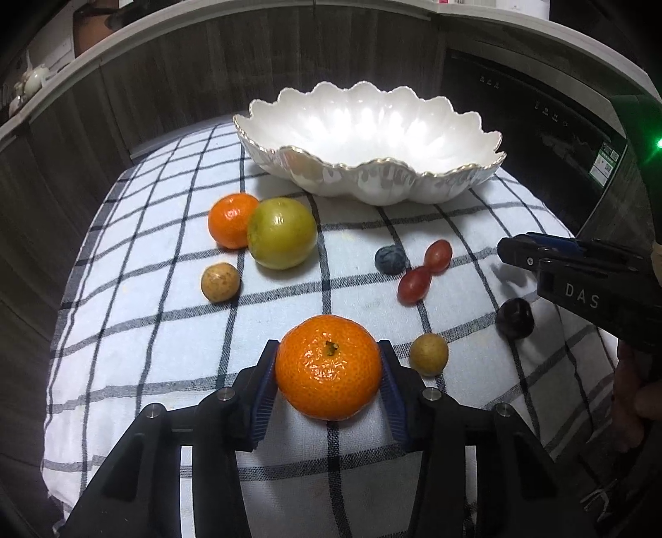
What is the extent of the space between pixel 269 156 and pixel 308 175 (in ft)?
0.129

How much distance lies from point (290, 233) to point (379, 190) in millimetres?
69

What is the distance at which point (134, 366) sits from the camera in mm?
129

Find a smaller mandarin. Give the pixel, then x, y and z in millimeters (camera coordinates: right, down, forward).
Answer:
(231,219), at (-69, -45, 170)

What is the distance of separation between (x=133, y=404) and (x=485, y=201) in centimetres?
35.6

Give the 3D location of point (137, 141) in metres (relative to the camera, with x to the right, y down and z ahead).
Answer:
(-0.562, -0.416, 0.508)

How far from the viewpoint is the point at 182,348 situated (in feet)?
0.459

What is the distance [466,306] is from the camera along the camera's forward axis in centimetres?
15.5

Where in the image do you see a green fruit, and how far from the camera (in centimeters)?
(281, 232), 14.8 centimeters

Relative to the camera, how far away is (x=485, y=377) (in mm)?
125

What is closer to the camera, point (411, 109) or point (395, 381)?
point (395, 381)

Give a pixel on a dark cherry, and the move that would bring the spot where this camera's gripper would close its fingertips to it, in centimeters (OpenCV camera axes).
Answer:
(514, 317), offset (11.9, -1.2, -0.3)

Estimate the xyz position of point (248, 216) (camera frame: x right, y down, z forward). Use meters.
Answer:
(-0.058, -0.047, 0.174)

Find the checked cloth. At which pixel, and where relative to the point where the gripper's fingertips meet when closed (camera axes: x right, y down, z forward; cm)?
(145, 331), offset (-13.0, 0.1, 1.4)

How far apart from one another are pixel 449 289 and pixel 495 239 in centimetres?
8.5

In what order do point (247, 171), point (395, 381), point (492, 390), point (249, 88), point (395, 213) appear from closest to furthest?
point (395, 381) → point (492, 390) → point (395, 213) → point (247, 171) → point (249, 88)

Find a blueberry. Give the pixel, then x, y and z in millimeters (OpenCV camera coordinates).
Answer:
[390,259], at (42, -15, 167)

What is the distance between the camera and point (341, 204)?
0.220m

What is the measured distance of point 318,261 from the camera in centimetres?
18.2

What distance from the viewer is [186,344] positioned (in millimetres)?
141

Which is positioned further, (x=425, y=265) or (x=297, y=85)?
(x=297, y=85)

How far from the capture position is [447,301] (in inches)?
6.24

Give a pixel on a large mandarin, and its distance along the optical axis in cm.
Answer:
(327, 368), 8.9 cm
